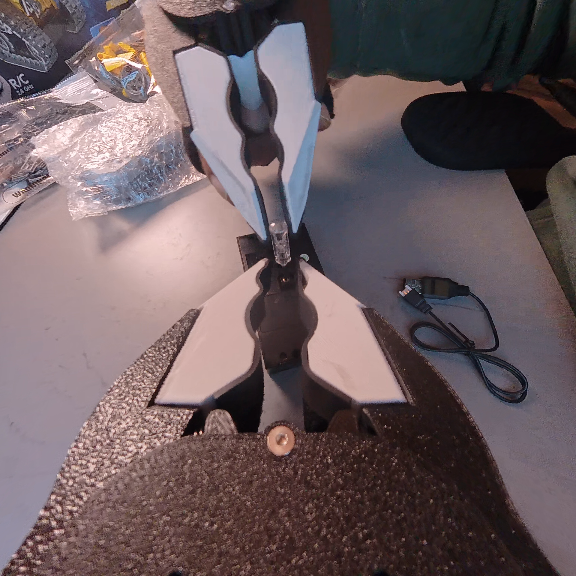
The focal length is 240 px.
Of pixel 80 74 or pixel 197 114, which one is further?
pixel 80 74

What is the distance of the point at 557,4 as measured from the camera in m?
0.20

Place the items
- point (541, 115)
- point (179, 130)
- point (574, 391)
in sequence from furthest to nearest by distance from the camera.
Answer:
point (541, 115) > point (179, 130) > point (574, 391)

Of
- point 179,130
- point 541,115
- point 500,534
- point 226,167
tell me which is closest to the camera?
point 500,534

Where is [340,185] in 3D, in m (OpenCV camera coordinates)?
(0.054, -0.107, 0.252)

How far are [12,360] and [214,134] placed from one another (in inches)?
8.15

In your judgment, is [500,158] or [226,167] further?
[500,158]

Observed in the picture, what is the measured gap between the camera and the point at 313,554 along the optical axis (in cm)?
3.8

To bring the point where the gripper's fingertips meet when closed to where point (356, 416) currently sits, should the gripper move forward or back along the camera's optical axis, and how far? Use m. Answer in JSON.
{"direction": "back", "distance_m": 0.091}

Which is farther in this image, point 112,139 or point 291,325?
point 112,139

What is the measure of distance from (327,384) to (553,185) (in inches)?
11.55

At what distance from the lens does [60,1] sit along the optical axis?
32.0 cm

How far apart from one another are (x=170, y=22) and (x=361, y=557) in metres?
0.21

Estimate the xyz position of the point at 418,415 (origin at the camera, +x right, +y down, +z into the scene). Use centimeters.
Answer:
(3.3, 3.2, 6.1)

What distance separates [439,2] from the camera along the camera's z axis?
18.6 cm

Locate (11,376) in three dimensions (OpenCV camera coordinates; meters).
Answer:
(-0.188, 0.060, 0.164)

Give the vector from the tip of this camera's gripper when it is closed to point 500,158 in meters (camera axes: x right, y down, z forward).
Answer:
(0.223, -0.122, 0.101)

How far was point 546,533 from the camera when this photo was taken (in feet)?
0.42

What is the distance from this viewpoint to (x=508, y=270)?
0.20 meters

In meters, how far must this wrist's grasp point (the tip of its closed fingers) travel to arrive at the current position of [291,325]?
0.04

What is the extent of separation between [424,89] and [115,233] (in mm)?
437

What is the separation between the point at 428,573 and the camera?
0.121 feet

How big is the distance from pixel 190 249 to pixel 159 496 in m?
0.20

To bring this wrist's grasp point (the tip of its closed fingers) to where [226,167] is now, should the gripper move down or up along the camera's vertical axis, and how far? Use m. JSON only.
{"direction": "up", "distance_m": 0.044}

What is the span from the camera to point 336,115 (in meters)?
0.31

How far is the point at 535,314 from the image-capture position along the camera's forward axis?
18.5 centimetres

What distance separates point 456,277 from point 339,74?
0.21 metres
